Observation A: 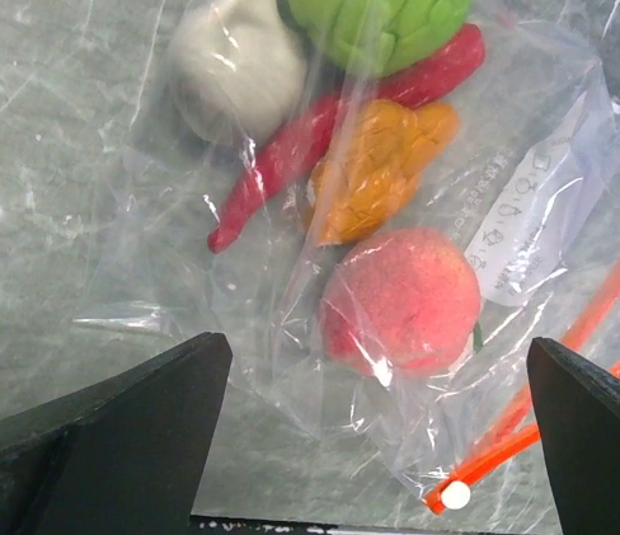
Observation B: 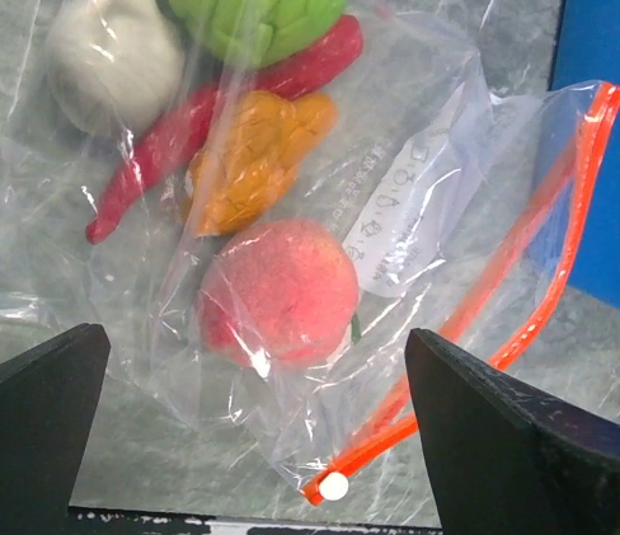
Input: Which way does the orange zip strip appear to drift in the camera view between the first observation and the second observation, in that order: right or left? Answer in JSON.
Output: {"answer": "left"}
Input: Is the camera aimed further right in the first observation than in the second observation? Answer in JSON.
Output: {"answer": "no"}
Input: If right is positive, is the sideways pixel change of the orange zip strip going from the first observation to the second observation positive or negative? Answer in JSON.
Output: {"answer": "negative"}
